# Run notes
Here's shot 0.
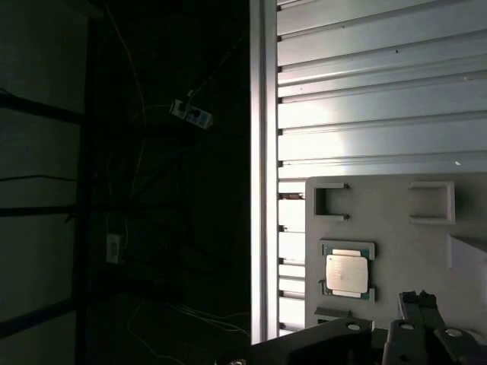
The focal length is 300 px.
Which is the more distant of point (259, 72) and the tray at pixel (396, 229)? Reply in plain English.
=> Of point (259, 72) and the tray at pixel (396, 229), the camera is farther from point (259, 72).
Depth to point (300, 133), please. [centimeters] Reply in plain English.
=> The range from the camera to point (300, 133) is 31.3 cm.
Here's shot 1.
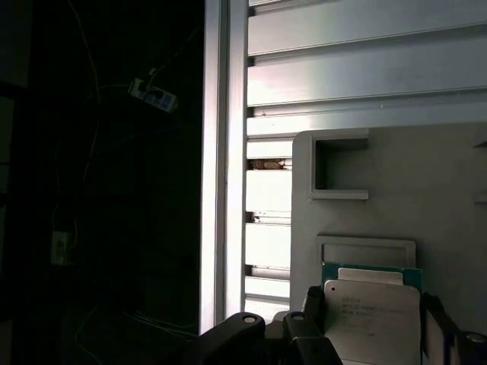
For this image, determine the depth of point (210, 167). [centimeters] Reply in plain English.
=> Measured from the camera, point (210, 167) is 17.0 cm away.
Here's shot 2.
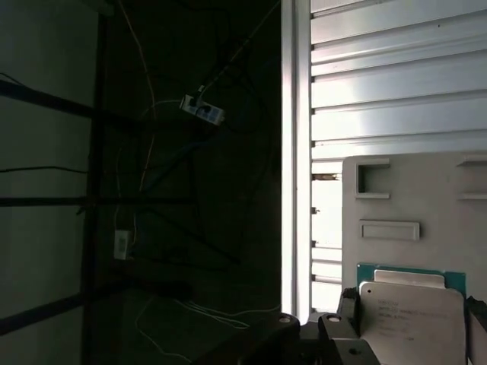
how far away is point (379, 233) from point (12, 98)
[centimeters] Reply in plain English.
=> The estimated distance from point (379, 233) to point (12, 98) is 137.9 cm.
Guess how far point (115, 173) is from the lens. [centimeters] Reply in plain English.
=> The range from the camera to point (115, 173) is 143.2 cm.
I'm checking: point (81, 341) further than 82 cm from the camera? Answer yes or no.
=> yes
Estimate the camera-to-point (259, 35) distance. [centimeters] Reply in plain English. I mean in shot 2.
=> The distance between the lens and point (259, 35) is 117.1 cm.
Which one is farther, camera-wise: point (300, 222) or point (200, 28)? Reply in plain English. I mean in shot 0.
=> Out of point (300, 222) and point (200, 28), the one further from the camera is point (200, 28).
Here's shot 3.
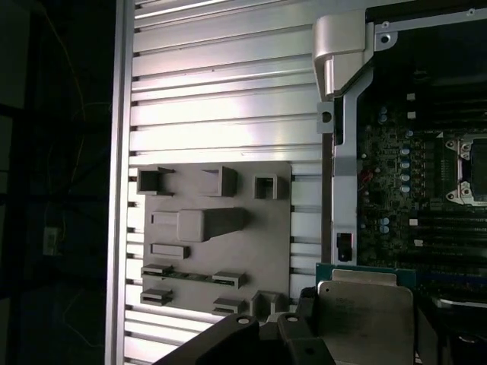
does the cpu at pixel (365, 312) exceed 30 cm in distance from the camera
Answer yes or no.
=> no
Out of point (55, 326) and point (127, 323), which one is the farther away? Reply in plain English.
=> Of point (55, 326) and point (127, 323), the one farther from the camera is point (55, 326).
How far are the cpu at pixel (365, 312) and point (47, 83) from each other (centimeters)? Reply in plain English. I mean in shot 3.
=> Straight-line distance, the cpu at pixel (365, 312) to point (47, 83): 188.9 cm.
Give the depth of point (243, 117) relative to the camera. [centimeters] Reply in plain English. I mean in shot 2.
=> Relative to the camera, point (243, 117) sits at a depth of 119.8 cm.
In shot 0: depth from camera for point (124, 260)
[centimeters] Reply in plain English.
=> Point (124, 260) has a depth from the camera of 143.7 cm.
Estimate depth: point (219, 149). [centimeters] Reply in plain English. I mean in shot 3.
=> In camera coordinates, point (219, 149) has a depth of 38.9 cm.
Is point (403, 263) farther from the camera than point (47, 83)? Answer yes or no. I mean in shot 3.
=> no
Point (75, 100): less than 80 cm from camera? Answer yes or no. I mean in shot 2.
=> no
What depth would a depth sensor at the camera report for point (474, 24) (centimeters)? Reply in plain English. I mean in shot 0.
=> The z-distance from the camera to point (474, 24) is 25.0 cm.
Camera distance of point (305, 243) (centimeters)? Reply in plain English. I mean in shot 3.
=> The distance from the camera to point (305, 243) is 35.0 cm.
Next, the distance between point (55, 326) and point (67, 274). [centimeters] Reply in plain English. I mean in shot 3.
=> Taking depth into account, point (55, 326) and point (67, 274) are 27.6 cm apart.
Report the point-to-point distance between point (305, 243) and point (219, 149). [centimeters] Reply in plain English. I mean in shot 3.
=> The real-world distance between point (305, 243) and point (219, 149) is approximately 15.8 cm.
